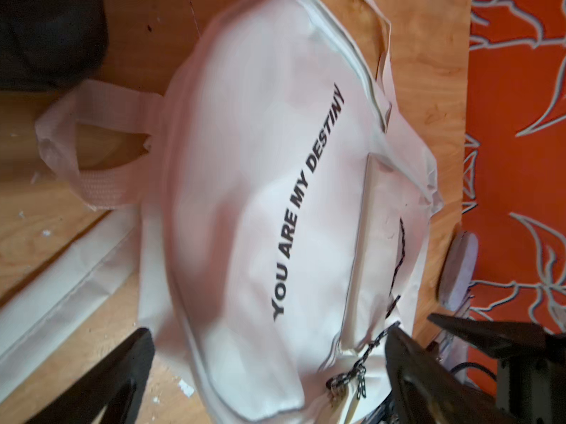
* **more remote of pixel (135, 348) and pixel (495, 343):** pixel (495, 343)
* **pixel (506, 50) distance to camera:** 521mm
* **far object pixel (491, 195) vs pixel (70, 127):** pixel (491, 195)
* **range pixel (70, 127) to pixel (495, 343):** 381mm
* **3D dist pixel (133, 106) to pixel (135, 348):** 143mm
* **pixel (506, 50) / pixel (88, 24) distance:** 733mm
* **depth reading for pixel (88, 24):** 92mm
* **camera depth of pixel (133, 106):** 154mm
